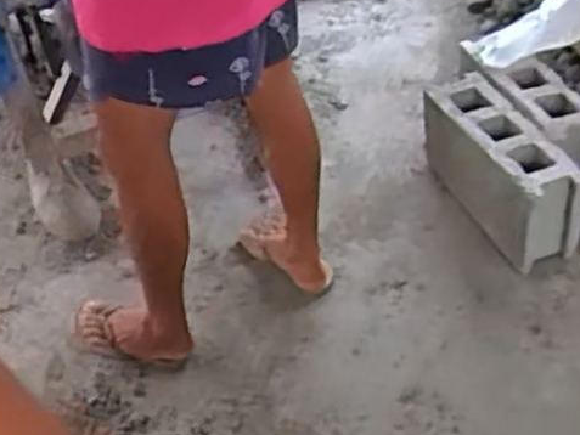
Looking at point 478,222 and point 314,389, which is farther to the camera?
point 478,222

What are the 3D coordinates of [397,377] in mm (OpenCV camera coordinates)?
(187, 279, 1448)

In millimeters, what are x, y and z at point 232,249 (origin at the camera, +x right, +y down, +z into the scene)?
(-117, 66, 1700)

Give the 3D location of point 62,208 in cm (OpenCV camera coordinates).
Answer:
(-48.7, -1.9, 177.1)

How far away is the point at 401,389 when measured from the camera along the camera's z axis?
1.432 meters

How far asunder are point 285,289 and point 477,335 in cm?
37.0

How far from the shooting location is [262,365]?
4.889ft

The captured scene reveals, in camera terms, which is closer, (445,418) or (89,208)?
(445,418)

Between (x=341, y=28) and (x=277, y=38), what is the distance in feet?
3.691

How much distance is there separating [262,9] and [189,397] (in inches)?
27.26

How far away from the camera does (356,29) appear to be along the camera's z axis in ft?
7.660

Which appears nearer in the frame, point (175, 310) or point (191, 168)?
point (175, 310)

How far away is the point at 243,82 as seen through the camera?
1173 mm

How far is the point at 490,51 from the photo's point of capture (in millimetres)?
1791

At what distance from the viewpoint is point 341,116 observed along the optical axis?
2050 millimetres

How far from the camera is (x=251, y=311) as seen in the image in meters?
1.588

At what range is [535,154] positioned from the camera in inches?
60.71

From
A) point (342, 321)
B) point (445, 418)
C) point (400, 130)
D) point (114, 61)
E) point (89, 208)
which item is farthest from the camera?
point (400, 130)

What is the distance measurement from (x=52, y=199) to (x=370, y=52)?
1.025 meters

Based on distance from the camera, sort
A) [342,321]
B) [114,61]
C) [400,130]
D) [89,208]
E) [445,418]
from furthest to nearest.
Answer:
[400,130], [89,208], [342,321], [445,418], [114,61]

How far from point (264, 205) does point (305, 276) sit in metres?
0.283

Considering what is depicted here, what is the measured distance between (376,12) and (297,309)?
1109 mm

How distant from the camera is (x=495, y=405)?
1391 millimetres
